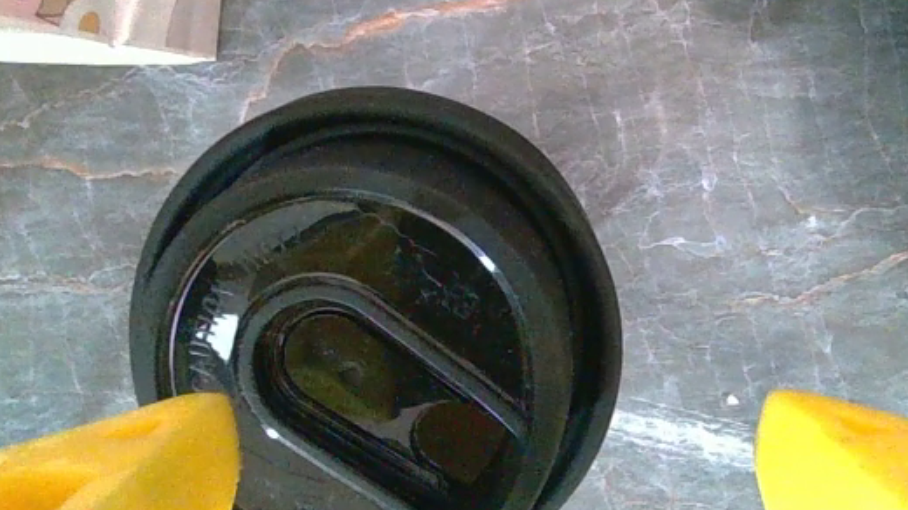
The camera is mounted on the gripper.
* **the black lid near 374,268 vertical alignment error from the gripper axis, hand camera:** up by 14 millimeters
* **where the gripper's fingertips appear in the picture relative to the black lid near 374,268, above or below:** below
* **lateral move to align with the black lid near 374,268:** left by 18 millimeters
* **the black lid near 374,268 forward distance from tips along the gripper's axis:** 17 millimeters
